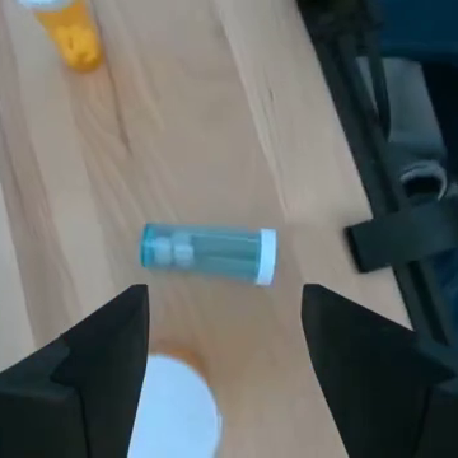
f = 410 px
1. If x increases rightward in the image, is the image x of the orange bottle near column 80, row 48 minus the image x of the blue bottle near column 225, row 252 positive or negative?
Negative
2. Is pulling the orange bottle near column 80, row 48 to the right in the photo a way to move it away from the blue bottle near column 225, row 252?
No
3. Treating the picture as a map oriented with south at the top, which is further south: the orange bottle near column 80, row 48 or the white cap near column 267, row 261?
The orange bottle
